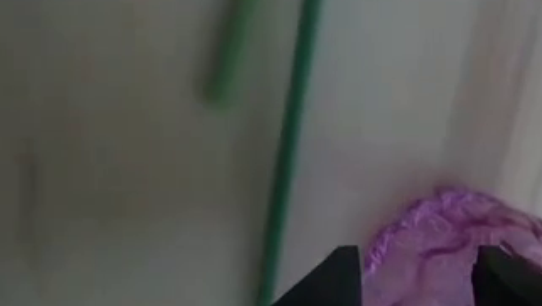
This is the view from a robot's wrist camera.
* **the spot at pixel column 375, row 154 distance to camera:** 5.1 inches
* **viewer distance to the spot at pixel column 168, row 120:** 4.1 inches
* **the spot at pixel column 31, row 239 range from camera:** 3.9 inches
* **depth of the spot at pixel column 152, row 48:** 3.9 inches
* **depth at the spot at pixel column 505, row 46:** 5.5 inches
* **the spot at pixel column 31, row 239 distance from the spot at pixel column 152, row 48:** 1.5 inches
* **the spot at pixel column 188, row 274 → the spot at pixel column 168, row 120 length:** 1.3 inches
